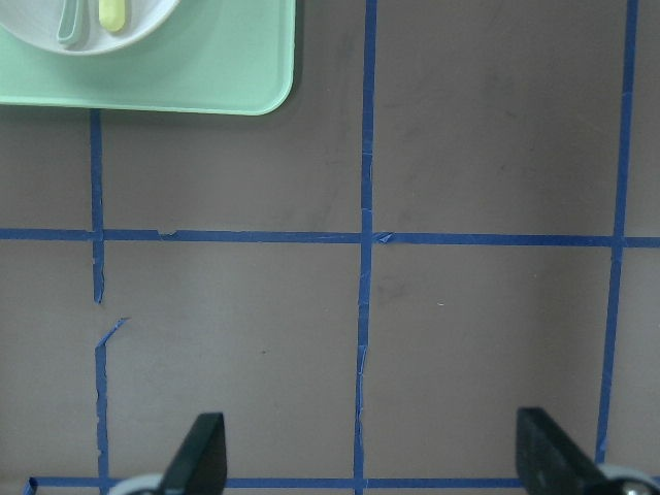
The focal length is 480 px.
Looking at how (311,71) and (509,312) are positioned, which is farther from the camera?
(509,312)

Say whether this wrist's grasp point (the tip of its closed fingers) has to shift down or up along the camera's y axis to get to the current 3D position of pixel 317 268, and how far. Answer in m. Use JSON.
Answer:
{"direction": "up", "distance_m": 0.040}

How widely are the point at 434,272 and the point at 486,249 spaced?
0.171 ft

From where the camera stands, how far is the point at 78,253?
0.430 metres

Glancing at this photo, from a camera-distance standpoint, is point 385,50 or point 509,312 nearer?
point 385,50

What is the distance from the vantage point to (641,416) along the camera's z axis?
1.515 ft

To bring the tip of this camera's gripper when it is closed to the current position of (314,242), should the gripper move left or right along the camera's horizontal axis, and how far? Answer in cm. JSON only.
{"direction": "left", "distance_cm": 2.8}

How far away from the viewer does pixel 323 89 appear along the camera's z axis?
423 mm

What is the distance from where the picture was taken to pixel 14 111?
16.41 inches

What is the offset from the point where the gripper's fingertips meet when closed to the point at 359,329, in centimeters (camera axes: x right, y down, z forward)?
(1.4, 1.7, 28.5)

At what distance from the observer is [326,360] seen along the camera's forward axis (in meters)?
0.447

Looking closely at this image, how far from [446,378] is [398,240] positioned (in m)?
0.139

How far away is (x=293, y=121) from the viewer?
425mm

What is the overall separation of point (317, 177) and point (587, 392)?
1.079 feet

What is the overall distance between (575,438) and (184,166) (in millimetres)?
450

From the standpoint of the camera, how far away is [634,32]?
0.425 meters

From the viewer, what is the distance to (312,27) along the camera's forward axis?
16.42 inches

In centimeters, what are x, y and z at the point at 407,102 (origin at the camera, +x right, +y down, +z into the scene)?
(6.8, -13.1, 42.6)

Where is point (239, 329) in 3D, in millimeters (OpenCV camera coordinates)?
(-85, 74, 442)

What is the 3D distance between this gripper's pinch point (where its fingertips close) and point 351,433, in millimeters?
317

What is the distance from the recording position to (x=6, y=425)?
0.444 meters

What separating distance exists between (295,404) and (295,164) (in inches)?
8.80

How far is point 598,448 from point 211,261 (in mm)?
412

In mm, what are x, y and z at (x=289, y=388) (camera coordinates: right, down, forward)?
(-40, 130, 449)

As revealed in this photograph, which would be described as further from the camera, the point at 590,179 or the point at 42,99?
the point at 590,179
